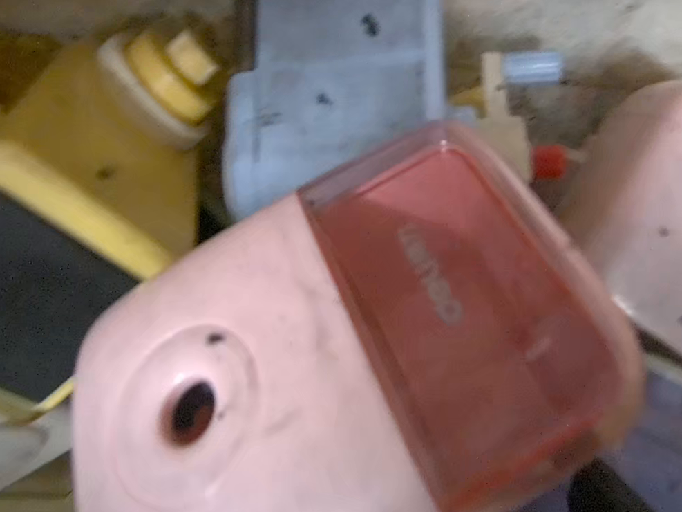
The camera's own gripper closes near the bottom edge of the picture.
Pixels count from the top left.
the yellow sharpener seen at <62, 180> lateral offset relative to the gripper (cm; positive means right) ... -6.0
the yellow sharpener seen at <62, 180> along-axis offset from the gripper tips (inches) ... 0.7
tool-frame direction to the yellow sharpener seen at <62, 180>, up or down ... up
